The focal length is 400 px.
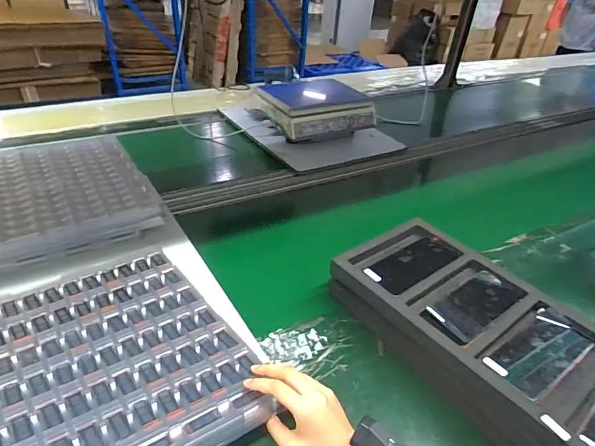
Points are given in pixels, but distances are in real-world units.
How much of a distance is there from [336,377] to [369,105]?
0.930 m

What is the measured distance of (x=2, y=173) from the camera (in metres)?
0.853

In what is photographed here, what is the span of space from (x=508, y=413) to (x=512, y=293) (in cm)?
21.9

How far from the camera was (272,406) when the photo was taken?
1.568 feet

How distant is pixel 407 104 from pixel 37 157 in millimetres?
1378

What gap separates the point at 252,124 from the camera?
4.360 feet

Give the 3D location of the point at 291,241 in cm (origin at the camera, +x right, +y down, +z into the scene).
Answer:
(-2.5, 8.4, 165.7)

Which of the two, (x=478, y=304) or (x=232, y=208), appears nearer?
(x=478, y=304)

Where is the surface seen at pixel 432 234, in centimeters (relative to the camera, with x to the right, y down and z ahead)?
(24.5, 2.4, 74.0)

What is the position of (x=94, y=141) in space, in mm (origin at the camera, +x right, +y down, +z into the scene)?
(-492, -191, 1009)

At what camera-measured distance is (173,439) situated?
0.406 metres

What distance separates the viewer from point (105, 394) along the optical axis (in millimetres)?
456

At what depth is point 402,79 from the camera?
2.135 meters

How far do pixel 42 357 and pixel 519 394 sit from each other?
59.8cm

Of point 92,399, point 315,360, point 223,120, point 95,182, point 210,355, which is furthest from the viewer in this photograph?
point 223,120

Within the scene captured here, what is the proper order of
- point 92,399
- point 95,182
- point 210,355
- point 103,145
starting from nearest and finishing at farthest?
point 92,399 → point 210,355 → point 95,182 → point 103,145

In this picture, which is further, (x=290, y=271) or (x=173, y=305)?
(x=290, y=271)

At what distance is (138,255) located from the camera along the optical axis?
0.705 m

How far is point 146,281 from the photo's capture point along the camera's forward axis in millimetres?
650

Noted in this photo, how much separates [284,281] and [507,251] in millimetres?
1002

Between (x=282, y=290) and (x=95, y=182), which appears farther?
(x=282, y=290)

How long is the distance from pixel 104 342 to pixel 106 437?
152mm

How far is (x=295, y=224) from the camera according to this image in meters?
1.633
